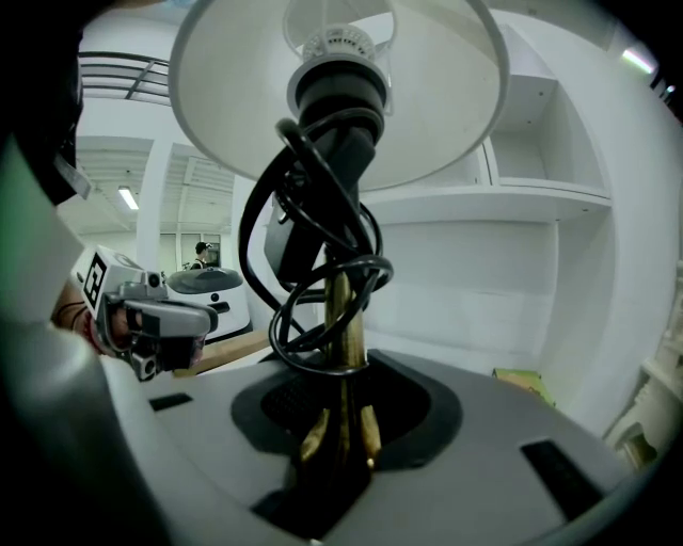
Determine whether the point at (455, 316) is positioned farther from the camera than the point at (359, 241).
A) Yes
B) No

A

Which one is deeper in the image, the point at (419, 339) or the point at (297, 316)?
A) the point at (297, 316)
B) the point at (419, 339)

A

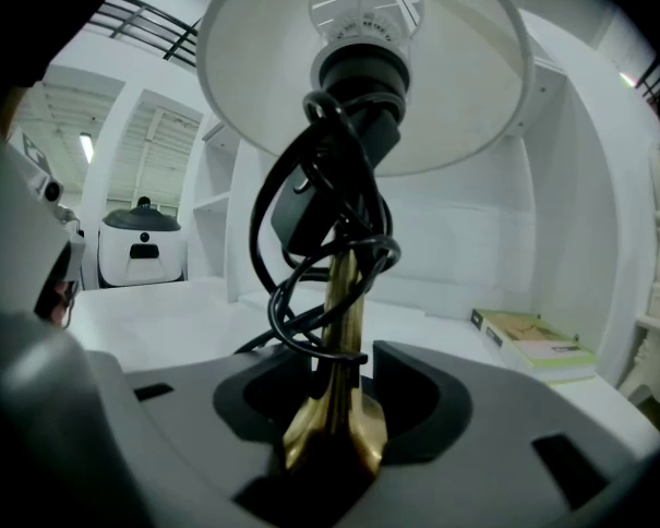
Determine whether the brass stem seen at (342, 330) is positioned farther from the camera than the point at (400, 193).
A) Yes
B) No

B

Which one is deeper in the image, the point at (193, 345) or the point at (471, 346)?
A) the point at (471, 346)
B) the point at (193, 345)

A

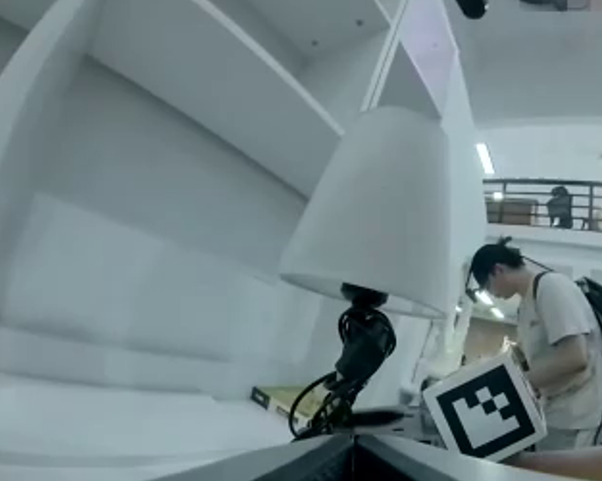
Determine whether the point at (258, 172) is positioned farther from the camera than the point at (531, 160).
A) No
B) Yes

A

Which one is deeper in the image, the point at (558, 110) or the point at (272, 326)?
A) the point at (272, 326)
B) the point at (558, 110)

B

